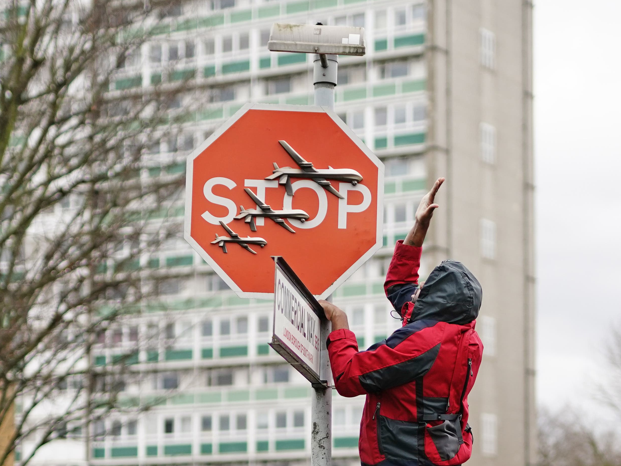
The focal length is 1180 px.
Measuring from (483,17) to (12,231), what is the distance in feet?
159

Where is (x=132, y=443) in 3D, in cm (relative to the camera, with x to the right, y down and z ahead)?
(-921, 1092, 6117)

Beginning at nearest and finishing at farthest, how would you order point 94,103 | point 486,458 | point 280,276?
point 280,276 → point 94,103 → point 486,458

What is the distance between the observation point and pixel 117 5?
15.9m

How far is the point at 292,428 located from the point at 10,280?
43.0m

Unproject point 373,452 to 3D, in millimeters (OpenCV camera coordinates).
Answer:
(230, 798, 4293)

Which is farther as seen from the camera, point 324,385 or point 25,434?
point 25,434

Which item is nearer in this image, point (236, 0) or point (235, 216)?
point (235, 216)

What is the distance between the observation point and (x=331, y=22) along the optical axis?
192ft

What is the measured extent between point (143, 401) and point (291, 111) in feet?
165

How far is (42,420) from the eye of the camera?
55.0ft

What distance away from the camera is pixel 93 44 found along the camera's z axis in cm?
1554

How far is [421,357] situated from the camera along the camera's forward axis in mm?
4257

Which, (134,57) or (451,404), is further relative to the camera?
(134,57)

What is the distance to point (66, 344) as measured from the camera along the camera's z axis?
15907 mm

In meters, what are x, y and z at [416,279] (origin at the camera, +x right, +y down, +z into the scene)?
(0.46, 0.20, 5.12)

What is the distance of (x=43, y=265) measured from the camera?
15592mm

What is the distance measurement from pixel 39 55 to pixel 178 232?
338 cm

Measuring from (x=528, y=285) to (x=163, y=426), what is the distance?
20097 mm

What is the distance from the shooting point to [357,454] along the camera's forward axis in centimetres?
5679

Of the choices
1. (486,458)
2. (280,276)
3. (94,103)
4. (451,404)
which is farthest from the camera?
(486,458)

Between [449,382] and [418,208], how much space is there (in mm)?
901

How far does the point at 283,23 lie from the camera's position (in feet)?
15.4
